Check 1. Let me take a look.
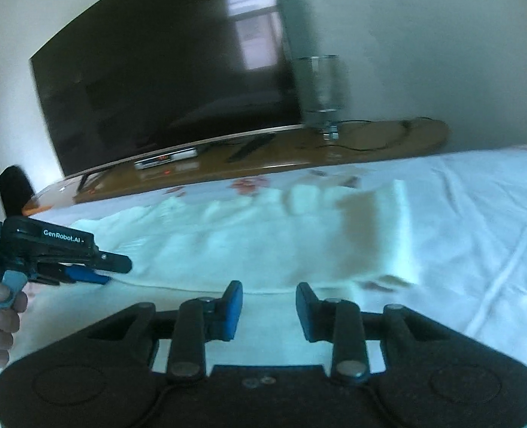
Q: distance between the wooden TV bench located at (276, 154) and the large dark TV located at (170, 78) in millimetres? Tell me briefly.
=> Roughly 438 mm in a straight line.
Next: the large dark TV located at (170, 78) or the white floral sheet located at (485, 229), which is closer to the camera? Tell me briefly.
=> the white floral sheet
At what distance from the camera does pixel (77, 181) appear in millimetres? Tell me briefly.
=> It's roughly 1237 mm from the lens.
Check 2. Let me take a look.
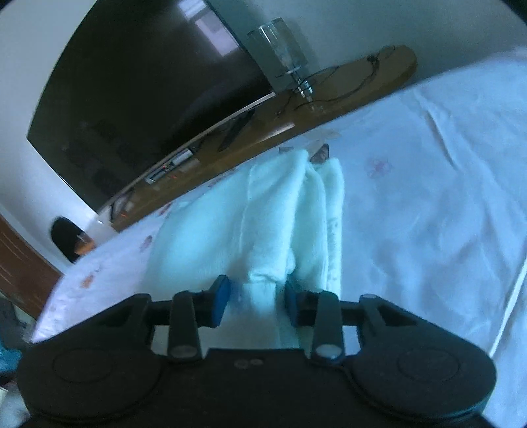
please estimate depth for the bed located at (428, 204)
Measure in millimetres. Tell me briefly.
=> Roughly 143 mm.
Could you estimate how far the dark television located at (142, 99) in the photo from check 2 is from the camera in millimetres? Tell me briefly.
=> 711 mm from the camera.
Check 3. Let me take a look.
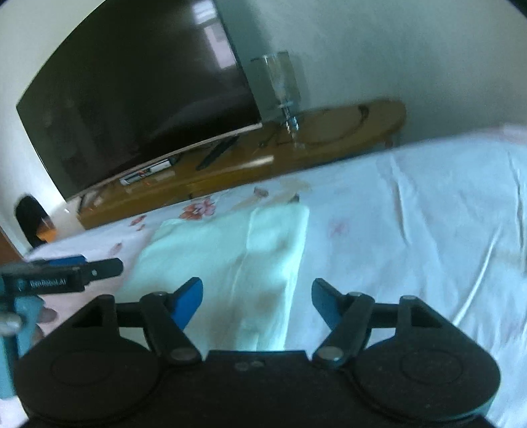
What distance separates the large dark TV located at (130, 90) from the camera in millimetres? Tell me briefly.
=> About 703 mm from the camera.
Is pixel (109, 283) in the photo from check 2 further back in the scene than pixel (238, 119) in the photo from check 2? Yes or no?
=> no
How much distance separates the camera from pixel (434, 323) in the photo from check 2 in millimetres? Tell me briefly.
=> Its depth is about 96 mm.
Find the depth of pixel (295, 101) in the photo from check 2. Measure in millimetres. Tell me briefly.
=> Roughly 703 mm from the viewpoint.
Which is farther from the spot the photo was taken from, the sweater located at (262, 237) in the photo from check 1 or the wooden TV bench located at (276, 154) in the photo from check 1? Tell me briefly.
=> The wooden TV bench is the farther one.
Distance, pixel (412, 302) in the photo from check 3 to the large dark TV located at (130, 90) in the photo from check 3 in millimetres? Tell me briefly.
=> ~932 mm
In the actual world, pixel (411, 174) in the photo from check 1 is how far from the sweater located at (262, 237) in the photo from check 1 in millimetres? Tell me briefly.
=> They're about 229 mm apart.
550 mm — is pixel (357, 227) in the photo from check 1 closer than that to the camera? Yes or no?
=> yes
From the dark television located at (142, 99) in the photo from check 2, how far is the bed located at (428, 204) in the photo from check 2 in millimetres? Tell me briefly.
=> 879 mm
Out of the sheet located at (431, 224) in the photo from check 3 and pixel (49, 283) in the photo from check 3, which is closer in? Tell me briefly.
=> The nearer one is pixel (49, 283) in the photo from check 3.
